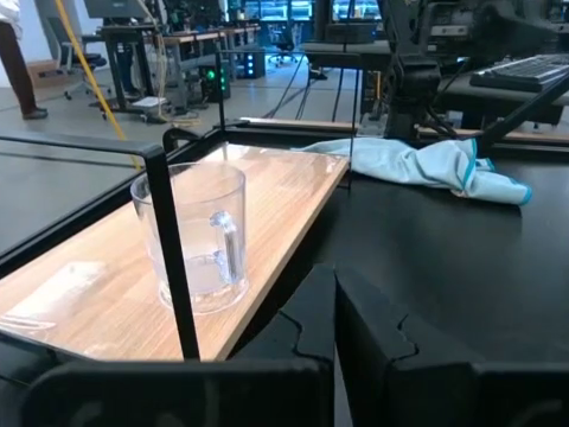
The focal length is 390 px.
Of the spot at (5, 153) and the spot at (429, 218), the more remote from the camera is the spot at (5, 153).
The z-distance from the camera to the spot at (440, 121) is 71.7 cm.
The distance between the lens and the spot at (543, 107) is 62.5 cm.
